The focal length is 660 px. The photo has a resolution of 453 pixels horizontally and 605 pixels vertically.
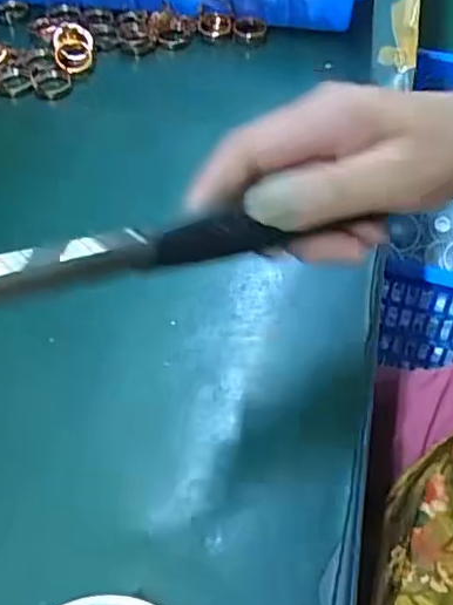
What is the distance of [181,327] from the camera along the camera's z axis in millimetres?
357

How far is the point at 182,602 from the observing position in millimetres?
286

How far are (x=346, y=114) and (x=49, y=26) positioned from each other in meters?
0.339

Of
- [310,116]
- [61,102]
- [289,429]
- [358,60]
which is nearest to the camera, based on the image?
[310,116]

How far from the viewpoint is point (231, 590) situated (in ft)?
0.944

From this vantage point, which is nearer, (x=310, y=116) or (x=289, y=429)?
(x=310, y=116)

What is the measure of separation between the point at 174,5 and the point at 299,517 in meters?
0.390

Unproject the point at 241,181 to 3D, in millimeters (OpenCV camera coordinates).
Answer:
(6, -45, 243)

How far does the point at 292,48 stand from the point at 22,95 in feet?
0.685

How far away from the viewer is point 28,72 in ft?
1.566

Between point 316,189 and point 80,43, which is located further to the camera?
point 80,43

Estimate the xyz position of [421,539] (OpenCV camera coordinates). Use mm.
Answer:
(96, 116, 317)

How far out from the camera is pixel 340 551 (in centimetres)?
29.0

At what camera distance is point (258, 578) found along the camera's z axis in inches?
11.39

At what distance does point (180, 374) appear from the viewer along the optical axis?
34.6 centimetres

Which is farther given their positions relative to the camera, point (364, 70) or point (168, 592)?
point (364, 70)

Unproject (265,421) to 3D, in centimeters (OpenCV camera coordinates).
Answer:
(2.1, 6.0, 33.4)

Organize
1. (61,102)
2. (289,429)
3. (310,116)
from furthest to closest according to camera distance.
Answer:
(61,102), (289,429), (310,116)

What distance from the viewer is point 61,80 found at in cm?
47.4

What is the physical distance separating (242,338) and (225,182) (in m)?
0.130

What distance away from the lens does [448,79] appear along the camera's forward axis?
1013mm

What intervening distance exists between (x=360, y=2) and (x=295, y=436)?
0.342m
